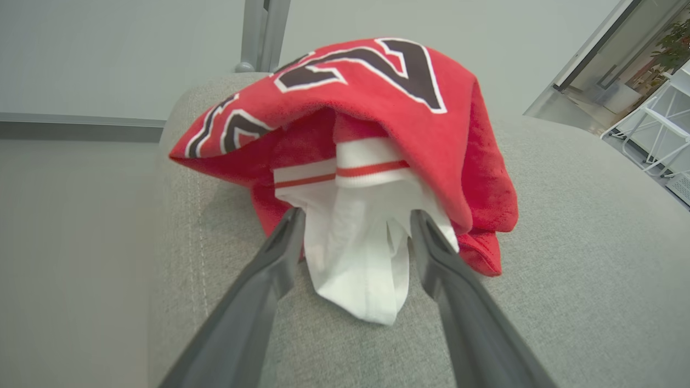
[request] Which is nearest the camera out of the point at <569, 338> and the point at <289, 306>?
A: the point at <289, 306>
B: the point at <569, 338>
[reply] A
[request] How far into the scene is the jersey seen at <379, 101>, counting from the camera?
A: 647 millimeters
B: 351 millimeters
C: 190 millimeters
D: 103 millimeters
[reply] D
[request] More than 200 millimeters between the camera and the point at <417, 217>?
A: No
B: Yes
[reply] A
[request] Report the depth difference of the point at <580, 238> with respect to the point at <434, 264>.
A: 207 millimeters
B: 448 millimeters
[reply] A
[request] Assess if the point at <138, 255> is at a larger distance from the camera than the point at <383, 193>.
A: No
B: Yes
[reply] B
